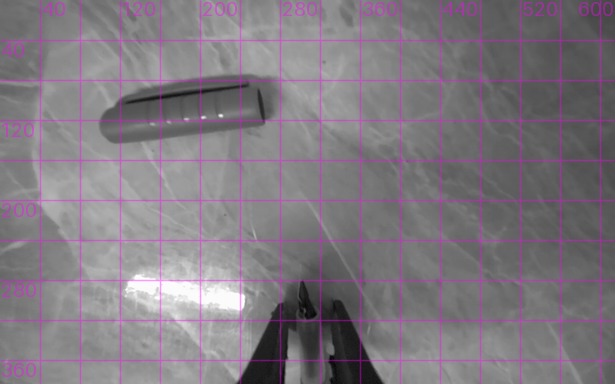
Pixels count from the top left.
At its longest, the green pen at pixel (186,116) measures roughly 5.8 centimetres.
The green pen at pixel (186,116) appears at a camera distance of 7.8 centimetres.
